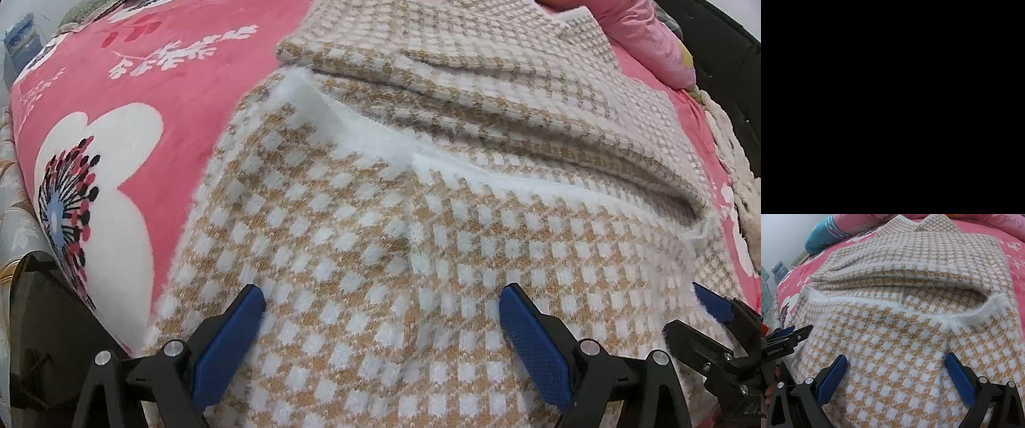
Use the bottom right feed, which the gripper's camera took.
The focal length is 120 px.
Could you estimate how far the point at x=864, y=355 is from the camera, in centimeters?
11.2
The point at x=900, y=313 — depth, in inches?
4.6
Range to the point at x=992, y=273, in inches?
4.3
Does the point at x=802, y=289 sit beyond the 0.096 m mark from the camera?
yes
